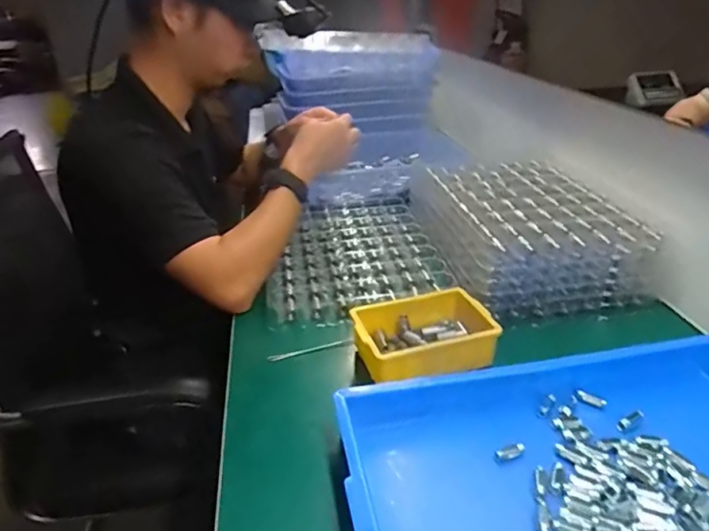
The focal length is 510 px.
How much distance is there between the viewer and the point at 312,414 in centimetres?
53.9

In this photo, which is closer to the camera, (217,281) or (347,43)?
(217,281)

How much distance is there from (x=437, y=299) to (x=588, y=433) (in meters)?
0.221

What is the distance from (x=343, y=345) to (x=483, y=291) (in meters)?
0.185

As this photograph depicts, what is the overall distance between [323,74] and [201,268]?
690 millimetres

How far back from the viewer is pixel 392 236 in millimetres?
856

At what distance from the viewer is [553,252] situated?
0.626 metres

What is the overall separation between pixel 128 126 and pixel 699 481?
762mm

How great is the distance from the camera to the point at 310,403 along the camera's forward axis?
1.812ft

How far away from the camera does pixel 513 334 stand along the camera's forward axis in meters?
0.650

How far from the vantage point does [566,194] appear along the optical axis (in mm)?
760

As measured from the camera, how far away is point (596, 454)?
46.4cm

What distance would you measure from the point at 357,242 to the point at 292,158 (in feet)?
0.565

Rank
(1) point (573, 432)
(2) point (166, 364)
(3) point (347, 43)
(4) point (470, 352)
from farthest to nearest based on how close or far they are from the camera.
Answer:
1. (3) point (347, 43)
2. (2) point (166, 364)
3. (4) point (470, 352)
4. (1) point (573, 432)

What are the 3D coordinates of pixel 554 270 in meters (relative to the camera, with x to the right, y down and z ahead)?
(0.248, 0.006, 0.637)

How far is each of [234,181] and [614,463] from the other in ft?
2.749

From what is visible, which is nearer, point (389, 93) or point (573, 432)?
point (573, 432)

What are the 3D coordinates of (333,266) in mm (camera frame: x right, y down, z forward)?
(-31, 2, 769)

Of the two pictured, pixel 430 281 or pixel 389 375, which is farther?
pixel 430 281

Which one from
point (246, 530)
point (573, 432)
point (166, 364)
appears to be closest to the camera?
point (246, 530)

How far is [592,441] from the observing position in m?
0.479

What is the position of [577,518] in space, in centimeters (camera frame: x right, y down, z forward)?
(17.7, 20.1, 40.7)

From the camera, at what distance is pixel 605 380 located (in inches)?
20.96
